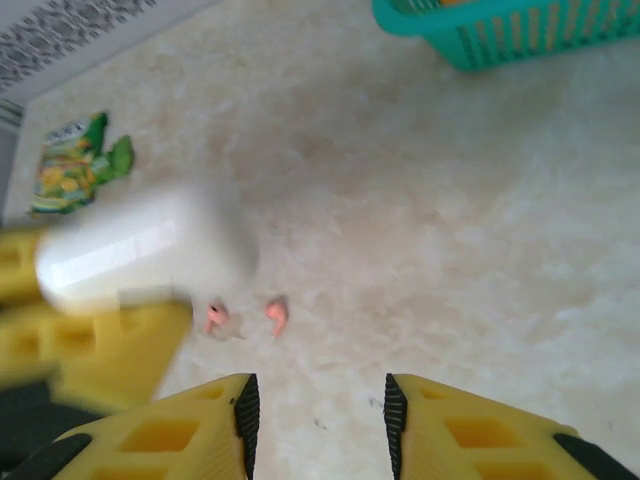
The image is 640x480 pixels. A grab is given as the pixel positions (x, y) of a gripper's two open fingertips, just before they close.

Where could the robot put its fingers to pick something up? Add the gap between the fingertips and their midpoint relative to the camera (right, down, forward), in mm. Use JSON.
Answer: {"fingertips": [[258, 316], [299, 305]], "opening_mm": 46, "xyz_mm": [-39, 61, 363]}

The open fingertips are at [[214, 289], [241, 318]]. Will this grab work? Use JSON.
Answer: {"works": false, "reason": "slips"}

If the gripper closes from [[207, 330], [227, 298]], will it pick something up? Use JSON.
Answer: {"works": true}

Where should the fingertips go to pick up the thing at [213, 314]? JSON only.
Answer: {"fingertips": [[206, 335], [228, 293]]}

